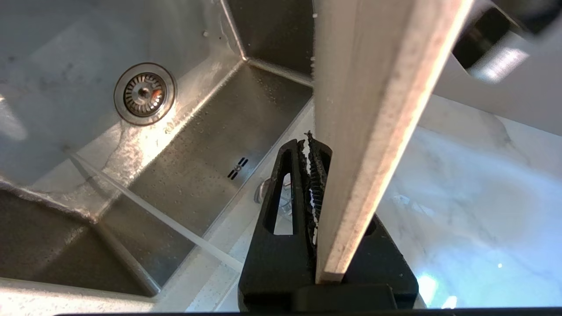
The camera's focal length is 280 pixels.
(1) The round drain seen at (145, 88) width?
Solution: 10.6 centimetres
